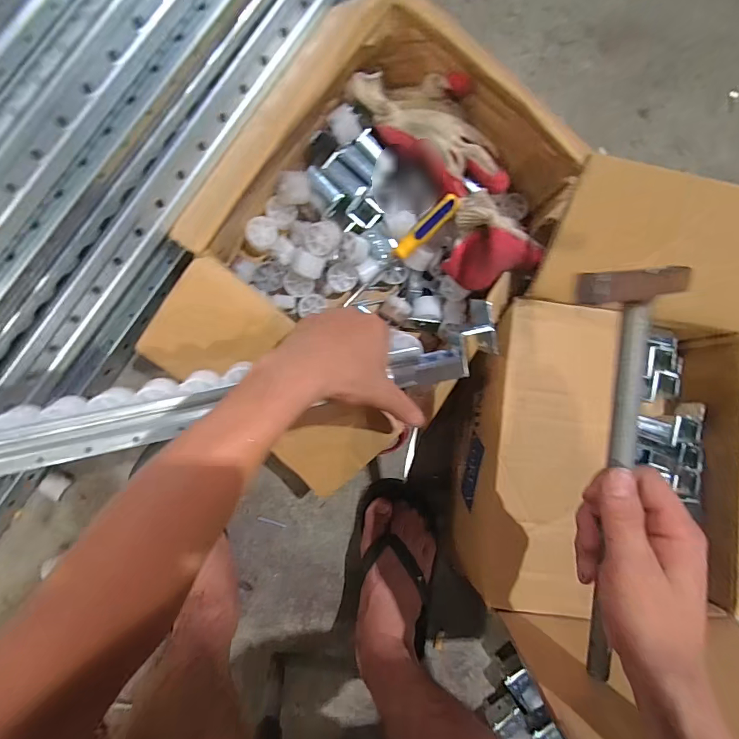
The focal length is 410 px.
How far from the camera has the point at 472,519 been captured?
44.2cm

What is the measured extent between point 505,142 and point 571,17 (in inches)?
10.84

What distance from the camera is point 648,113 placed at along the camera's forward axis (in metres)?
0.594

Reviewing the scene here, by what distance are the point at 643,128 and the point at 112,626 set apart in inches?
31.51

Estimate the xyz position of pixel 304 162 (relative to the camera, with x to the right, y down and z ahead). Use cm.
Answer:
(-7.6, -24.2, 48.2)

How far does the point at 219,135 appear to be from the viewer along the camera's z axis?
1.396 feet

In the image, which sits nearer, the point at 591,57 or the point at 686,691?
the point at 686,691

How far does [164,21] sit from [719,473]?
0.720 meters

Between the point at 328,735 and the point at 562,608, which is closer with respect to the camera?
the point at 562,608

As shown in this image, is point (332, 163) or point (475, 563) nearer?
point (475, 563)

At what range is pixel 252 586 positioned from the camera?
523 mm

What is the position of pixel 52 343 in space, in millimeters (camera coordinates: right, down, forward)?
(-311, -25, 404)

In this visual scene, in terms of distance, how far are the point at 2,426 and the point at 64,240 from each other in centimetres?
17.7

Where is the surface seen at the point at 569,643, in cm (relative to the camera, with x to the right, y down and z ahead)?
(17.7, 24.3, 36.6)

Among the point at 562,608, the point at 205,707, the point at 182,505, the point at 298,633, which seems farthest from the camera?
the point at 298,633

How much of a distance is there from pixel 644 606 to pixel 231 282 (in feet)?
1.298

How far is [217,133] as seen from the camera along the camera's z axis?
16.73 inches

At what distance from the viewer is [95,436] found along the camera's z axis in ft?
1.084

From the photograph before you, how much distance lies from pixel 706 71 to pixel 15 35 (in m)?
0.856

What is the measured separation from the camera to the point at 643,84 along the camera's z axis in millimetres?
590

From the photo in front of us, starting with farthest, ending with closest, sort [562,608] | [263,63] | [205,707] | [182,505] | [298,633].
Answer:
[298,633] → [263,63] → [562,608] → [205,707] → [182,505]

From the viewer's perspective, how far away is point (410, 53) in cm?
45.6

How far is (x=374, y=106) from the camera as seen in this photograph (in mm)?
467
